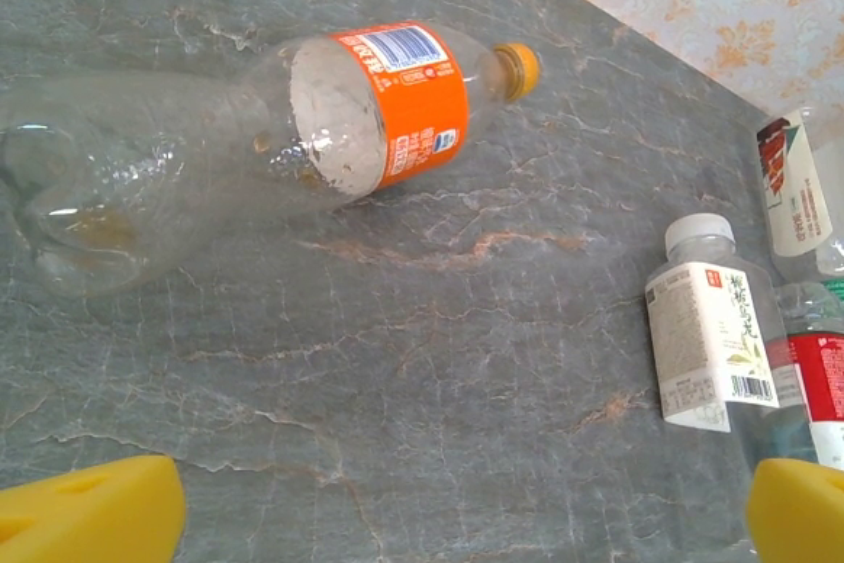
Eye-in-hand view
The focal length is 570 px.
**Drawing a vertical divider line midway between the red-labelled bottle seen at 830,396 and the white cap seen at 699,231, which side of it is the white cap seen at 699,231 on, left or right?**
left

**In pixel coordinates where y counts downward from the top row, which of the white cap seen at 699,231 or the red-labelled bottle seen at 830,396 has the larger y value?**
the red-labelled bottle

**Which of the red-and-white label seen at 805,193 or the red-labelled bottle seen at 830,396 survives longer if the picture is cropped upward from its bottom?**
the red-and-white label

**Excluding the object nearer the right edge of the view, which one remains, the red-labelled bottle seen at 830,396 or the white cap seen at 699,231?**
the white cap

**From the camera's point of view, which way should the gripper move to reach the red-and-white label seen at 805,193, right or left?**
right

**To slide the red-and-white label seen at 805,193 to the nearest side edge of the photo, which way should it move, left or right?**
right

